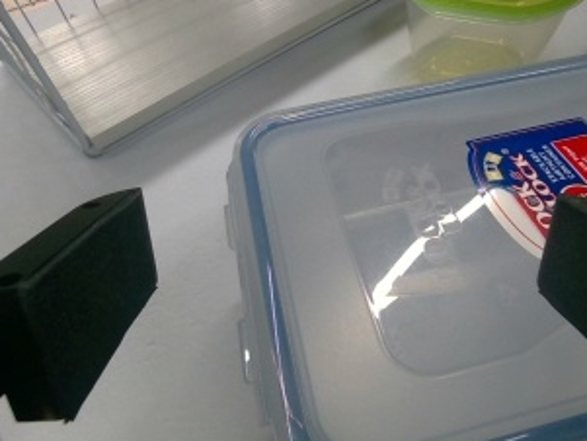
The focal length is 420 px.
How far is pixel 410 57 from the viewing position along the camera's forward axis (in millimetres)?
293

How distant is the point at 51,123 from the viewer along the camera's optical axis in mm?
278

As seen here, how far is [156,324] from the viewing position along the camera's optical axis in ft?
0.601

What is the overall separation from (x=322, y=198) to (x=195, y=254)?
0.102 meters

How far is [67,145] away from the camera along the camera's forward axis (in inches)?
10.35

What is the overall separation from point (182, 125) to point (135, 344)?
0.140 meters

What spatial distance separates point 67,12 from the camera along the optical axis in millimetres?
354

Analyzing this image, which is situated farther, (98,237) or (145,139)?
(145,139)

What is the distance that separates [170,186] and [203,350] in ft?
0.322

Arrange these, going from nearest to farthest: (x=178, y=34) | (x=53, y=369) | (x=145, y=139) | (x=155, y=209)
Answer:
1. (x=53, y=369)
2. (x=155, y=209)
3. (x=145, y=139)
4. (x=178, y=34)

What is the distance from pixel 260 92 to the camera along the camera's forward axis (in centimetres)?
28.1

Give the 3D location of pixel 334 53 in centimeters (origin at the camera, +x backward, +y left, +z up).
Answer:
(-30.3, -3.0, 12.0)

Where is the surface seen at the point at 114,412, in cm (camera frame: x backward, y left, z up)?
(-16.3, 6.7, -7.2)

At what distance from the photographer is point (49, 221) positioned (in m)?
0.227

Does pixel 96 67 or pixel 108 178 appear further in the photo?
pixel 96 67

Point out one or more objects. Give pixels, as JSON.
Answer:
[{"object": "label", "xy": [586, 178]}]

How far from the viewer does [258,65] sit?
294mm
